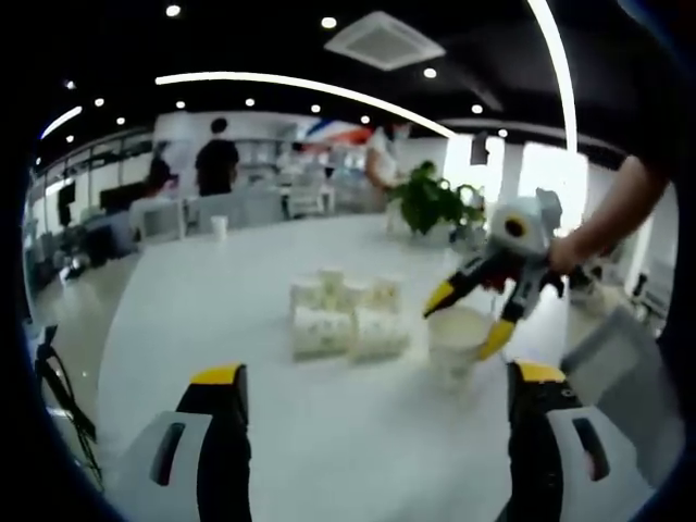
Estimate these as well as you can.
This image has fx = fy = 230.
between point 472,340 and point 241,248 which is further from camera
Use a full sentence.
Comparing point 472,340 with point 241,248, the object at greater depth is point 241,248.
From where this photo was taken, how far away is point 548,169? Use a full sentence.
Point 548,169 is at a depth of 353.4 cm.
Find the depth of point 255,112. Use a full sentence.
The camera sees point 255,112 at a depth of 347.2 cm.
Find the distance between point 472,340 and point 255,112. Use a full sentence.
The distance of point 472,340 from point 255,112 is about 520.3 cm.
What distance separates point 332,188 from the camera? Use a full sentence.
Point 332,188 sits 297.4 cm from the camera.
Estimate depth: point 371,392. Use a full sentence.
The depth of point 371,392 is 27.0 cm.
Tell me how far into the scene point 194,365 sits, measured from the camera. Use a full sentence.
The estimated depth of point 194,365 from the camera is 24.5 cm.
